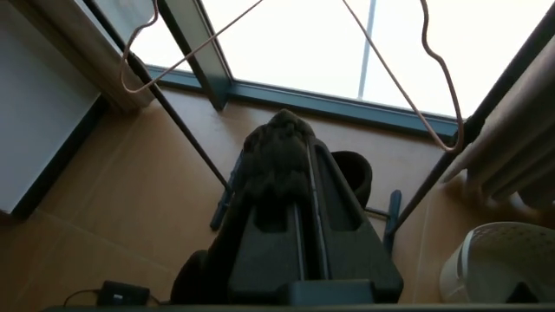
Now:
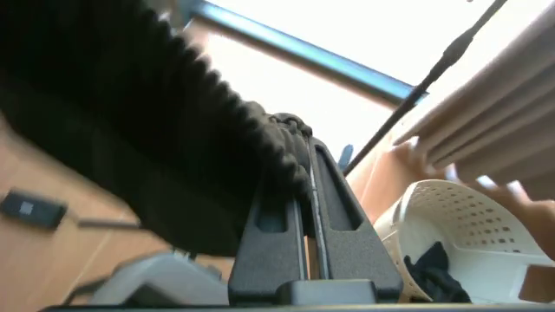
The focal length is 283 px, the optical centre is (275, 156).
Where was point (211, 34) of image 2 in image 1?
[246, 111]
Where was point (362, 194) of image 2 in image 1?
[422, 240]
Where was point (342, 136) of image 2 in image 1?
[386, 183]
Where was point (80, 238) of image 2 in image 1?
out of view
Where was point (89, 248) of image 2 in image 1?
out of view
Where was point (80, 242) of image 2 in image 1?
out of view
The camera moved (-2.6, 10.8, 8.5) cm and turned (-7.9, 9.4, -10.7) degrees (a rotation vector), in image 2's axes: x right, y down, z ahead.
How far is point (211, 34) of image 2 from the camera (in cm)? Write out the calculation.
Match in image 1: (246, 111)
Lens distortion: small
With the camera's turn undone = (246, 111) rotated by (7.9, -9.4, 10.7) degrees = (210, 59)
Parallax in y = 59 - 34 = 25 px
Pixels from centre = 59 - 156 = -97 px
Depth = (focal length * move down - pixels from centre * move ahead) / parallax = (283 * 10.8 - (-97) * 8.5) / 25 = (3056.4 - (-824.5)) / 25 = 3880.9 / 25 = 155.2 cm
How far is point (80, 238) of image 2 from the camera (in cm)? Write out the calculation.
Match in image 1: out of view, so can't triangulate
Depth by eye: about 108.1 cm
